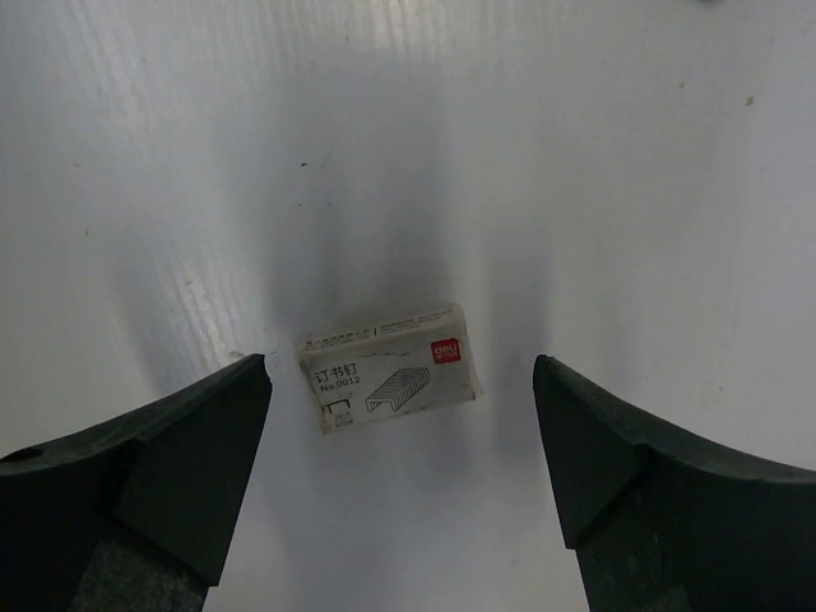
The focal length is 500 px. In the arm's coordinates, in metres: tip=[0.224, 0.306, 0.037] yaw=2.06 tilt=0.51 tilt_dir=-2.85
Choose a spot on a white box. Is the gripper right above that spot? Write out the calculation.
White box: at (390, 366)
Spot straight below the gripper: (398, 356)
Gap right in the image ≈ -0.003 m
Gap up in the image ≈ -0.004 m
Image right, in the arm's axes = (cos(yaw), sin(yaw)) = (cos(2.06), sin(2.06)) = (-0.470, 0.883)
Image up, in the arm's axes = (-sin(yaw), cos(yaw)) = (-0.883, -0.470)
Move = gap right * image right + gap up * image up = -0.003 * (-0.470, 0.883) + (-0.004) * (-0.883, -0.470) = (0.005, -0.001) m
Target = tip + move = (0.224, 0.306) + (0.005, -0.001) = (0.229, 0.305) m
Length of the move = sqrt(0.005^2 + (-0.001)^2) = 0.005 m
Lined up (within 0.02 m)? 0.005 < 0.02, so yes
